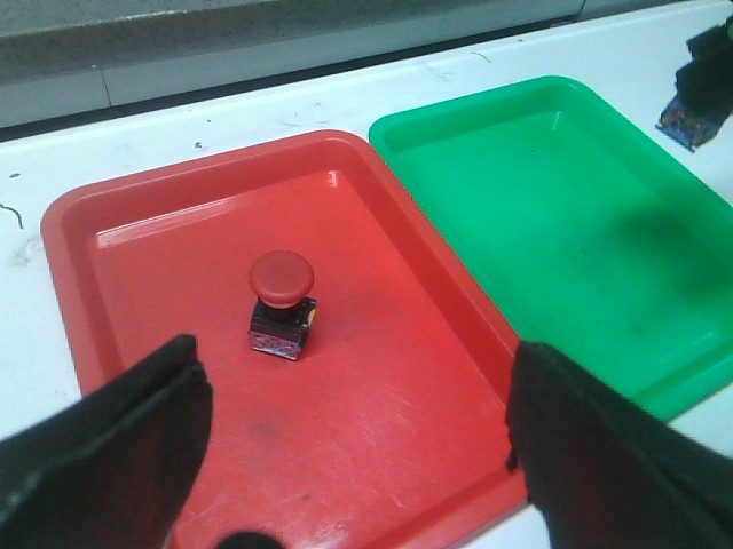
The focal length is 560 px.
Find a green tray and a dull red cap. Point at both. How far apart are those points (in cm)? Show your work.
Green tray: pixel (597, 243), depth ≈ 48.2 cm
Dull red cap: pixel (281, 277), depth ≈ 32.9 cm
Offset in the image plane ≈ 24.8 cm
Depth offset = 48.2 - 32.9 = 15.3 cm
Total distance = √(offset in the image plane² + depth offset²) = √(24.8² + 15.3²) = 29.1 cm
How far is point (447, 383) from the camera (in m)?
0.38
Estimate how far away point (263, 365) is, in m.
0.37
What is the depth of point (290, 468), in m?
0.33
